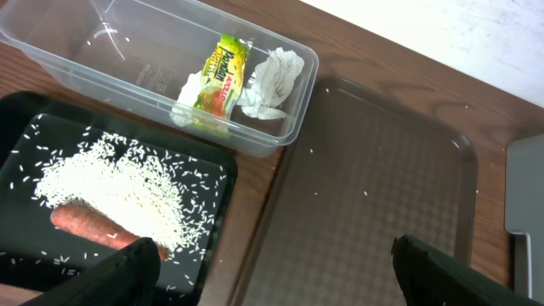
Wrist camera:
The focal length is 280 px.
Tell me which of the spot at 507,78 and the spot at 56,158 sits nearer to the lens.
A: the spot at 56,158
B: the spot at 507,78
Answer: A
For the log: distance between the spot at 56,158 and the spot at 501,138?
A: 1315 mm
B: 686 mm
Answer: B
Which is closer: the spot at 419,169, the spot at 47,40?
A: the spot at 419,169
B: the spot at 47,40
Answer: B
distance from camera to the spot at 488,186?
A: 252 mm
B: 449 mm
Answer: B
Please tell me the depth of the spot at 253,60 as seen from the camera.
A: 216 mm
B: 358 mm
Answer: B
